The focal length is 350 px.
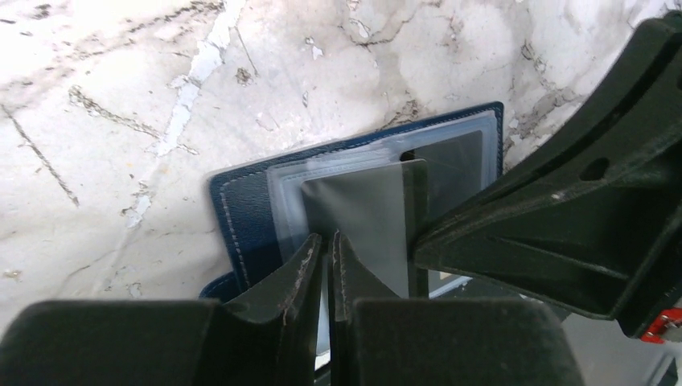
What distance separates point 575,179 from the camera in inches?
4.58

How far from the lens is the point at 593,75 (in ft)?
0.794

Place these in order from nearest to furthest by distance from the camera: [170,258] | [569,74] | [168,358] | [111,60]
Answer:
[168,358] → [111,60] → [170,258] → [569,74]

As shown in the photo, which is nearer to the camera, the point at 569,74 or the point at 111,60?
the point at 111,60

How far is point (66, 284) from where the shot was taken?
0.112 m

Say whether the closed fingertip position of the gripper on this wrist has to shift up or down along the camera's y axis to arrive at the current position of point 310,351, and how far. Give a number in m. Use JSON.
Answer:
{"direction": "down", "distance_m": 0.028}

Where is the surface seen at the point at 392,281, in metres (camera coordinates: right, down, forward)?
(0.023, 0.041, 0.171)

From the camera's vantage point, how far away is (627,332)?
0.424ft

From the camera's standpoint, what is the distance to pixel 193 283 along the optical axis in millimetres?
134

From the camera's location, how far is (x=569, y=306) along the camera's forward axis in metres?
0.141

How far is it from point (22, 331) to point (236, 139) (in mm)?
102

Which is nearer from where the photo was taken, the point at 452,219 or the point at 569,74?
the point at 452,219

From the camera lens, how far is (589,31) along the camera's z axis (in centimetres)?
22.5

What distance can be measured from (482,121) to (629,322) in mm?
109

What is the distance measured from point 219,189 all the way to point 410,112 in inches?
3.71

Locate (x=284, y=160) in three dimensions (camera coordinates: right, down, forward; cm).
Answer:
(-2.4, -1.5, 13.8)

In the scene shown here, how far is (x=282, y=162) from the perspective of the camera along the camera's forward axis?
0.138 metres

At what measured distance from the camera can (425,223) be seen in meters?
0.170

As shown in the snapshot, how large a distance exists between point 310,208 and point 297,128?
3.3cm

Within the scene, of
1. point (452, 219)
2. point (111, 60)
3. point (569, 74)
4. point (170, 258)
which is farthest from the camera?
point (569, 74)

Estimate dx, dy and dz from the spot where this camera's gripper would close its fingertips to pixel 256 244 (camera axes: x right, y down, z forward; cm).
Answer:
(-2.8, 0.0, -1.0)

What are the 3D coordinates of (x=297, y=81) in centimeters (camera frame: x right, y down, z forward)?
(-1.8, -4.4, 13.4)

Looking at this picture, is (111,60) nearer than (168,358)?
No

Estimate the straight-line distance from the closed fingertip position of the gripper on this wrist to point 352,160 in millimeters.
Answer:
37

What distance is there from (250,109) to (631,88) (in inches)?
5.10

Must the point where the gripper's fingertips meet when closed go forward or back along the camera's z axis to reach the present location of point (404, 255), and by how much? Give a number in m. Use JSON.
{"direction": "forward", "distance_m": 0.020}

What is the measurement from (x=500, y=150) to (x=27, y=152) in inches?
8.07
